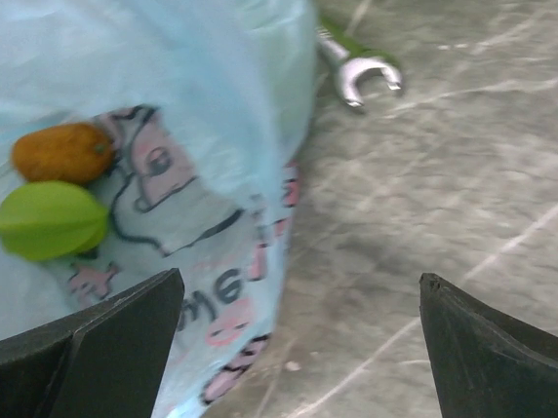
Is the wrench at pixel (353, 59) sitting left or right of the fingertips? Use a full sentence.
Measured against the claw, the wrench at pixel (353, 59) lies right.
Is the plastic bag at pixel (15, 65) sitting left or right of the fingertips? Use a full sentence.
Measured against the claw, the plastic bag at pixel (15, 65) lies left.
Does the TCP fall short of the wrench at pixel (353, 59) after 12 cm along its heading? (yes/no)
Yes
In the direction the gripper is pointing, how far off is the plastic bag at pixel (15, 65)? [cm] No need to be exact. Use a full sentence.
Looking down the gripper's axis, the fingertips are behind the plastic bag at pixel (15, 65) by 6 cm.
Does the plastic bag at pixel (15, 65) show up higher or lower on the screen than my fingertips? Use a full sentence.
In the photo, the plastic bag at pixel (15, 65) appears higher than the fingertips.
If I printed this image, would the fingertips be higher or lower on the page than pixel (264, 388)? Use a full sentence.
In the image, the fingertips appear higher than pixel (264, 388).
